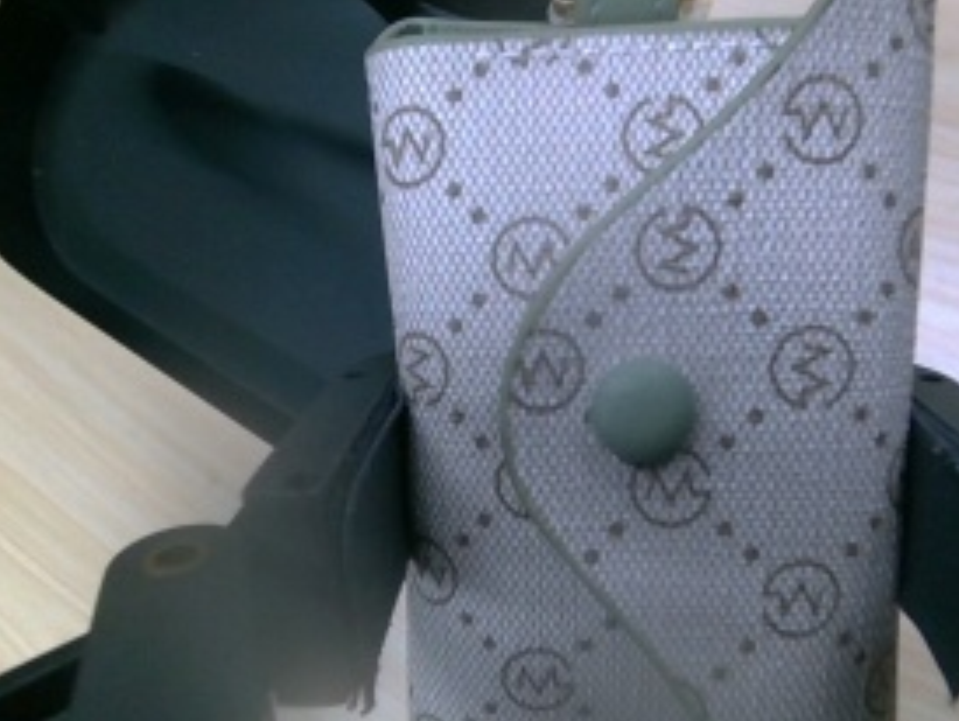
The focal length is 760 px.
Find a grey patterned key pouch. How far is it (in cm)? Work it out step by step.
Pixel: (652, 176)
Edges: (400, 365), (908, 365)
Apparent size = 908 - 400 = 508 px
Actual size ≈ 5.4 cm
Depth = focal length · actual size / apparent size = 760 · 5.4 / 508 = 8.1 cm
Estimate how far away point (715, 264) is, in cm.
7.5
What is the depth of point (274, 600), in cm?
7.0
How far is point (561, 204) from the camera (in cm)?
7.6
